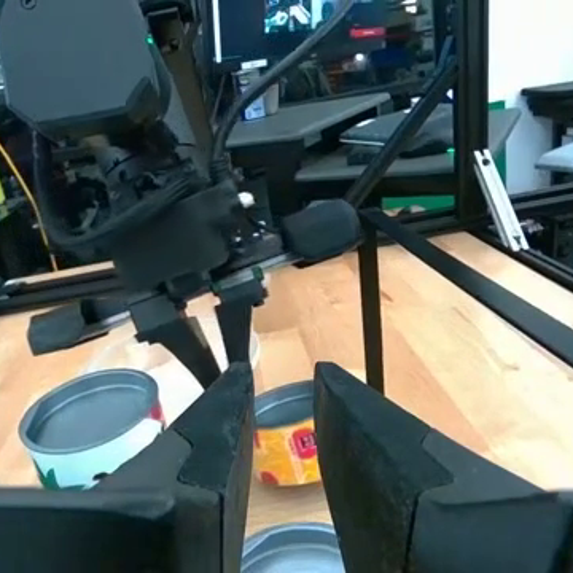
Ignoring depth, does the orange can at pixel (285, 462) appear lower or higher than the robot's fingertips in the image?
lower
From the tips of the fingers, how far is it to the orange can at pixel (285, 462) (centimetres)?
around 20 cm
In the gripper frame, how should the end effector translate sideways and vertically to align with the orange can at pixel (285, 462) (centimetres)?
2 cm right and 13 cm down
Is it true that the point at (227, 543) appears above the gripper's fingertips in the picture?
no
